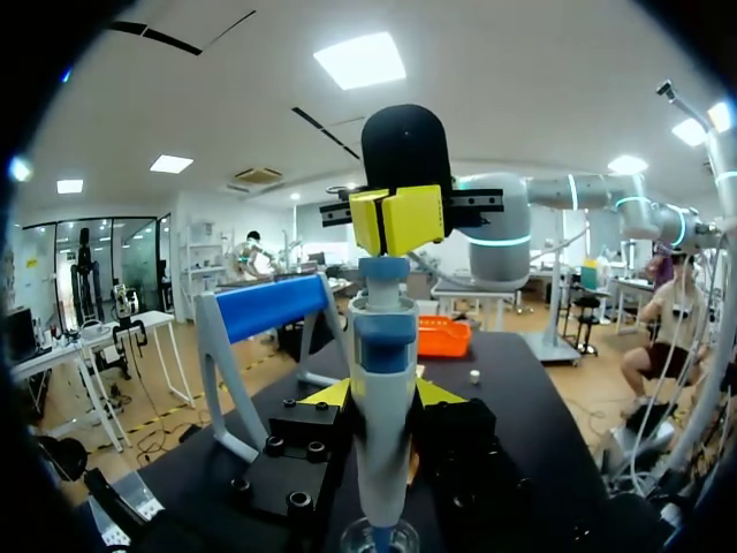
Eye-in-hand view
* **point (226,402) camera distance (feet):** 4.9
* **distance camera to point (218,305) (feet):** 0.9
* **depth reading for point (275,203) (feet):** 18.3
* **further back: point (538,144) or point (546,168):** point (546,168)
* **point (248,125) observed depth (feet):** 6.6
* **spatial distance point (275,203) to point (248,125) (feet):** 12.4
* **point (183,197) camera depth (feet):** 10.9
